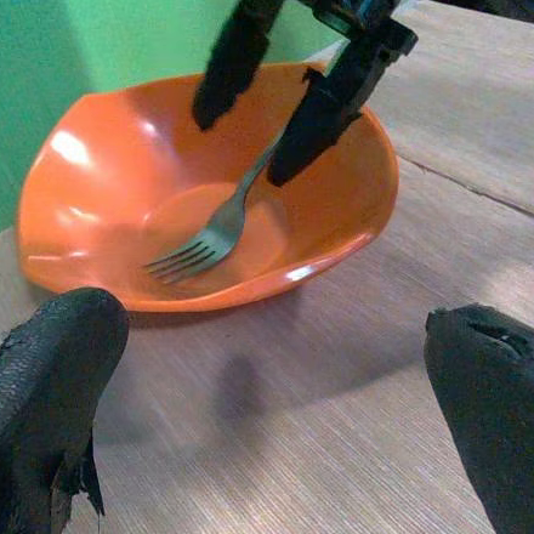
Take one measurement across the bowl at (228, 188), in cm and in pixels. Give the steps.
True size ≈ 17.9 cm
Edge pixels: (19, 216), (396, 167)
Size in the image = √((396 - 19)² + (216 - 167)²) = 380 px
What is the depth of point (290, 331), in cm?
23.5
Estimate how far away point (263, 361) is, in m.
0.228
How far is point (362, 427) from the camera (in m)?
0.200
